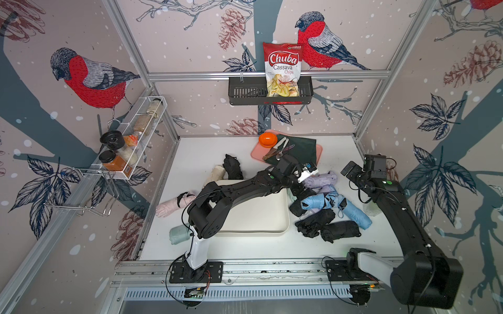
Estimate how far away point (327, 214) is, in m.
0.838
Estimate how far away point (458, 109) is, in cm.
64.2
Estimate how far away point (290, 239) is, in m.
0.830
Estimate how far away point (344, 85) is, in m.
1.045
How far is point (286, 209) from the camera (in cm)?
89.3
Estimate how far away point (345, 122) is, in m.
1.232
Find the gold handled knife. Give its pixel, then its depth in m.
(274, 148), 1.156 m
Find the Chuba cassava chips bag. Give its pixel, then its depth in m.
(282, 61), 0.827 m
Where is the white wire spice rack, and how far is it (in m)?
(118, 157), 0.632 m
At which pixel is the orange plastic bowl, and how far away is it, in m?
(266, 139), 1.152 m
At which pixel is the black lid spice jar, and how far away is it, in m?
(114, 139), 0.629 m
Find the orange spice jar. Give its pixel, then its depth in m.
(110, 161), 0.601 m
